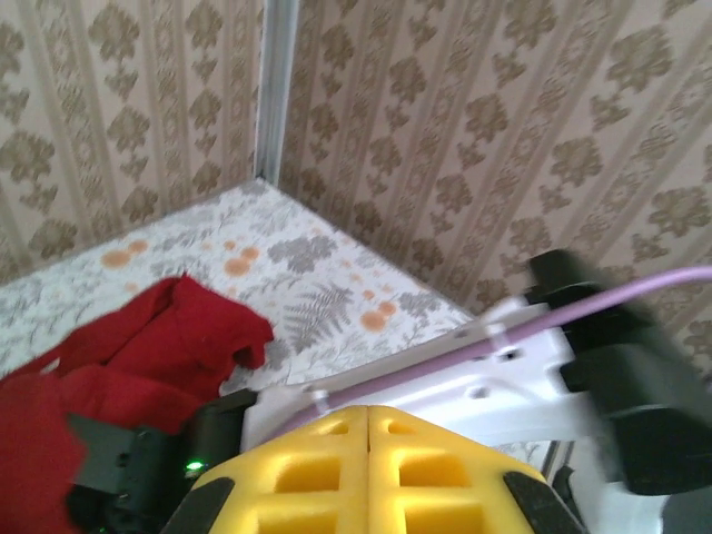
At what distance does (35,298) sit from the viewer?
0.58 meters

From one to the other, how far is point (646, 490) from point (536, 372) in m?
0.07

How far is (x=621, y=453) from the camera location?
186 mm

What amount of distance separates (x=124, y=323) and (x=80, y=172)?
0.24 meters

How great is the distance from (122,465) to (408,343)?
470 mm

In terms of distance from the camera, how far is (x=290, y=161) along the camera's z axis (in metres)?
0.91

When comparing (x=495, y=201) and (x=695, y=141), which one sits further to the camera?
(x=495, y=201)

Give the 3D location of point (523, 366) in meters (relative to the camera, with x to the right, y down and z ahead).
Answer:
(0.077, 0.046, 0.203)

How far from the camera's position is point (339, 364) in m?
0.62

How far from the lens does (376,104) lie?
72.6cm

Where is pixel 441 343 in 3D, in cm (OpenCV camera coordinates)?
(4.3, 4.0, 23.1)

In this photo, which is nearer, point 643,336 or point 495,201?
point 643,336

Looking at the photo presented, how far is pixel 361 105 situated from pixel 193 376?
50.9cm

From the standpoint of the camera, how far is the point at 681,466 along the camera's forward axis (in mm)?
186

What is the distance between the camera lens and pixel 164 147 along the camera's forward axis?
712 mm

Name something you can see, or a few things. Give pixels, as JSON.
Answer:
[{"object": "lilac cable", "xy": [623, 294]}]

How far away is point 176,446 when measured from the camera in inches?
11.21
